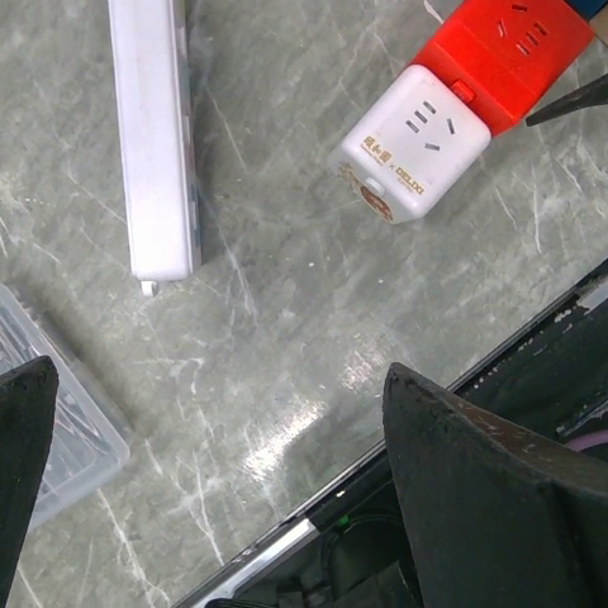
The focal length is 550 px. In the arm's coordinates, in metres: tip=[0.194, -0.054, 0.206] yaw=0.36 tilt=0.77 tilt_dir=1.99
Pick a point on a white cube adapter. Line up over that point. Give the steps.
White cube adapter: at (416, 139)
Where the gripper would land: (250, 298)
Offset right in the picture ≈ 0.083 m
Offset up in the picture ≈ 0.087 m
Picture right, in the arm's axes = (cos(yaw), sin(yaw)) = (cos(0.36), sin(0.36)) = (0.936, 0.352)
Picture up, in the arm's axes = (-sin(yaw), cos(yaw)) = (-0.352, 0.936)
Move = offset right · picture right + offset up · picture up = 0.083 · (0.936, 0.352) + 0.087 · (-0.352, 0.936) = (0.047, 0.111) m
Target = tip + move = (0.194, -0.054) + (0.047, 0.111) = (0.241, 0.057) m
Length of the move = √(0.047² + 0.111²) = 0.121 m
Lined up to begin with (within 0.02 m)? 0.121 ≥ 0.02, so no
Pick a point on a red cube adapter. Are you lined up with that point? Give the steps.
Red cube adapter: at (498, 53)
Where the gripper would land: (250, 298)
Offset right in the picture ≈ 0.119 m
Offset up in the picture ≈ 0.127 m
Picture right, in the arm's axes = (cos(yaw), sin(yaw)) = (cos(0.36), sin(0.36)) = (0.936, 0.352)
Picture up, in the arm's axes = (-sin(yaw), cos(yaw)) = (-0.352, 0.936)
Move = offset right · picture right + offset up · picture up = 0.119 · (0.936, 0.352) + 0.127 · (-0.352, 0.936) = (0.067, 0.161) m
Target = tip + move = (0.194, -0.054) + (0.067, 0.161) = (0.261, 0.107) m
Length of the move = √(0.067² + 0.161²) = 0.174 m
Lined up (within 0.02 m)? 0.174 ≥ 0.02, so no
